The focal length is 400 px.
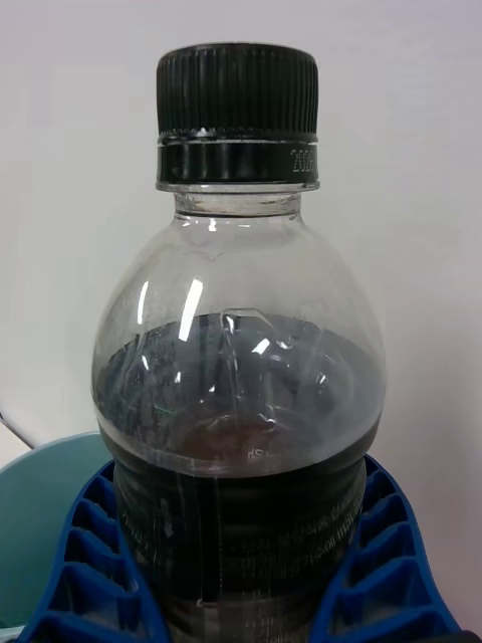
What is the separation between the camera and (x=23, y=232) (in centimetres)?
43.4

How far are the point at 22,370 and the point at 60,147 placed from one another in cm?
35.1

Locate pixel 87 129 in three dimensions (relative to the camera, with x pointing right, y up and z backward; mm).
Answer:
(-124, 163, -327)

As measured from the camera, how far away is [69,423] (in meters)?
0.570

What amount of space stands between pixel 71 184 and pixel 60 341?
0.202 m

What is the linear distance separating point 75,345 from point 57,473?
17.0cm

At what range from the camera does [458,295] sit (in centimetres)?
26.2

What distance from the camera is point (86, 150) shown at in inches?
13.23

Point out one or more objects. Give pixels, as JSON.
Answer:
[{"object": "bottle", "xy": [239, 403]}]

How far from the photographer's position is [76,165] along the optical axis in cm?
34.9

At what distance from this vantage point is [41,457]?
33.0 centimetres

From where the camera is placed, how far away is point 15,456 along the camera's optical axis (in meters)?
0.671

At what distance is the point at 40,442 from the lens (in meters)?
0.655

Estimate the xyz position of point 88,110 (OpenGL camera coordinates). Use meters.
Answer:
(-0.121, 0.175, -0.319)
